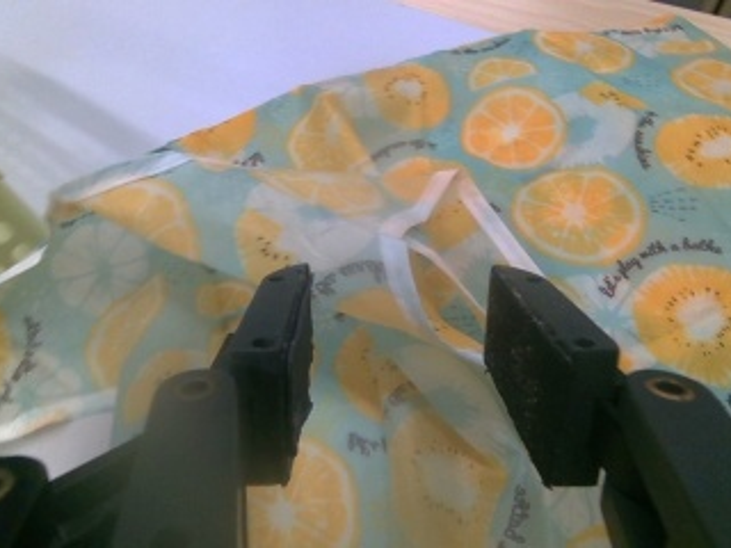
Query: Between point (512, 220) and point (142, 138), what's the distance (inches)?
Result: 8.1
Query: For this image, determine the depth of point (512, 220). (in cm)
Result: 20.9
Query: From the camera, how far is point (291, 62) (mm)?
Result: 294
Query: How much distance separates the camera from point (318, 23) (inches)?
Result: 12.3
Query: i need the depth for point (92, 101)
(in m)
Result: 0.301
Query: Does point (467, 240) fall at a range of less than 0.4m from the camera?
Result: Yep.
